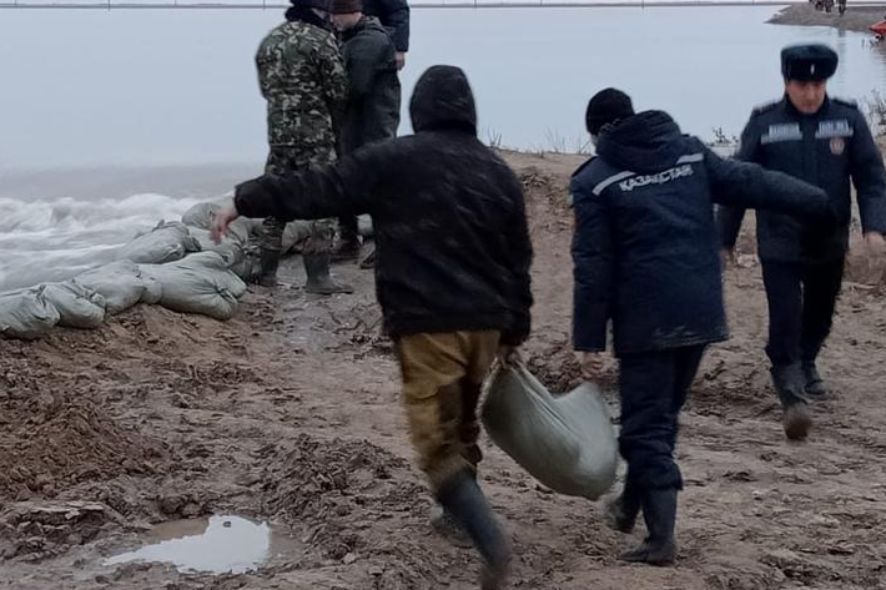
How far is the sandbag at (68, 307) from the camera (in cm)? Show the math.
Opposite edges: (40, 295), (104, 305)
Actual span ≈ 34.8 cm
Span in the image = √((104 − 40)² + (305 − 295)²) = 65 px
Focal length ≈ 1560 px
Depth = focal length × actual span ÷ span in the image = 1560 × 34.8 ÷ 65 = 835.2 cm
